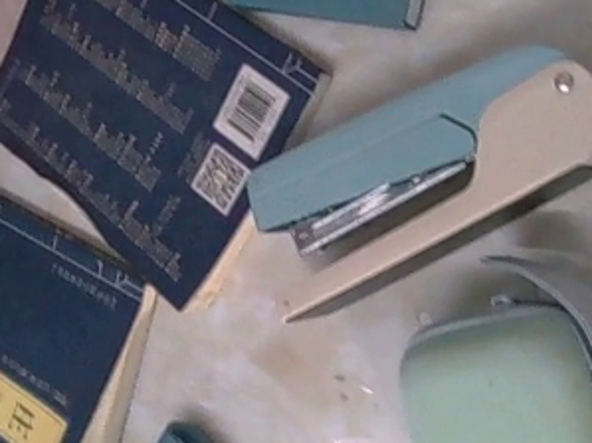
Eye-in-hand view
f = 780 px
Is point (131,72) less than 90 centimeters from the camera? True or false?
True
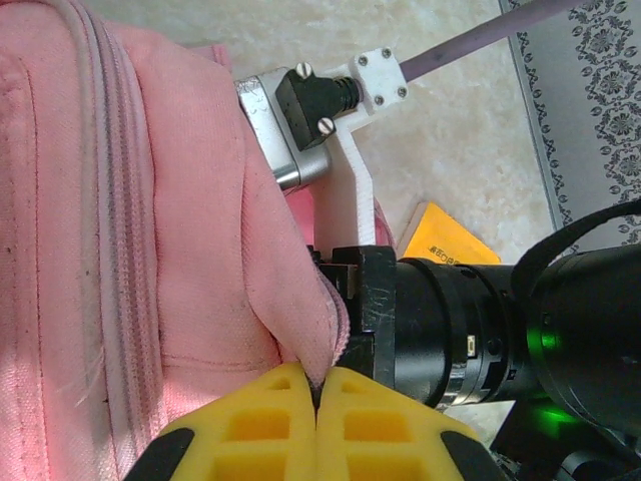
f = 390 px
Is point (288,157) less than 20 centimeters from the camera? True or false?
True
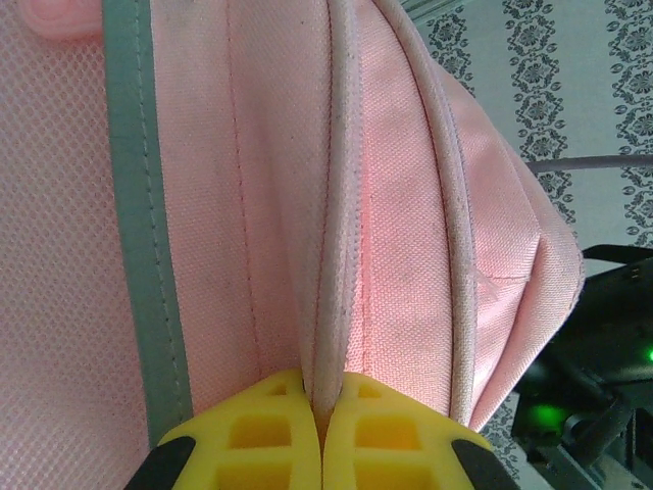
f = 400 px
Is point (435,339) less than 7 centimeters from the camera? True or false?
False
